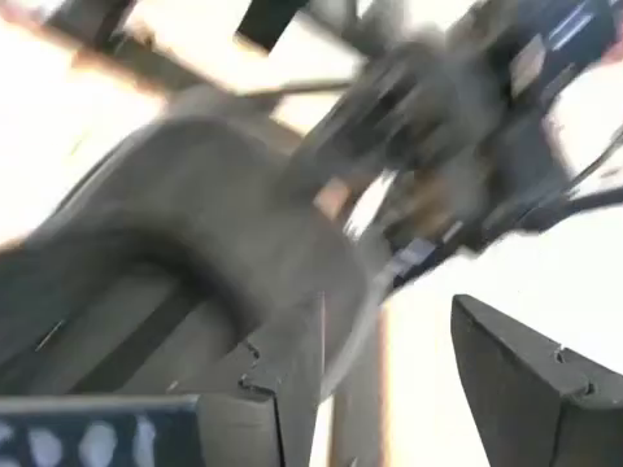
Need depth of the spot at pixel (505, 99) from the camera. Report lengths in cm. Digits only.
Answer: 20.9
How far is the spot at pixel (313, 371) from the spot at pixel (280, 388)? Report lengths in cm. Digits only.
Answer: 2.4
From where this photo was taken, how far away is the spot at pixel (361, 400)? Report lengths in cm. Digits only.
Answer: 45.1
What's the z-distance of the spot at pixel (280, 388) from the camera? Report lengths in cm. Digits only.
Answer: 6.2
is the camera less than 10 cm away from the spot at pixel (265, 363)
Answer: yep
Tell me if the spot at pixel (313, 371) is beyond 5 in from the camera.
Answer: nope
